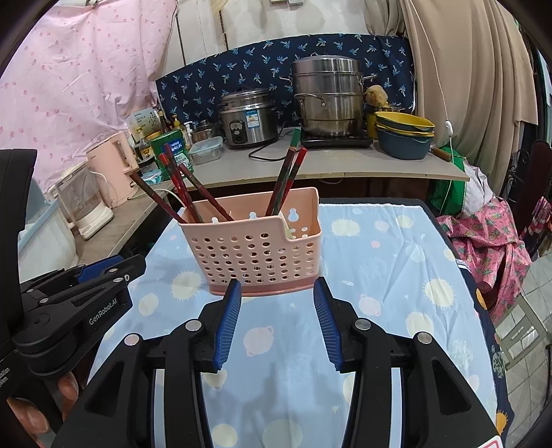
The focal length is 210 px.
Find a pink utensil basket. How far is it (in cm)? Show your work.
Location: (252, 249)
Edge pixels: (192, 251), (320, 237)
Size in pixels = sqrt((320 - 192)^2 + (251 - 237)^2) = 129 px
Real size: about 17.7 cm
Distance = focal length * real size / size in pixels = 210 * 17.7 / 129 = 28.8 cm
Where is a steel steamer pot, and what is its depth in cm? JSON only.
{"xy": [328, 84], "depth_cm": 60.3}
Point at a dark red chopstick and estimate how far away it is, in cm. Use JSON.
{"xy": [135, 176], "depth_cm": 18.9}
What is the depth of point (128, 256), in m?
0.59
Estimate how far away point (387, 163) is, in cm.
62.2
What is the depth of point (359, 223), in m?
0.44
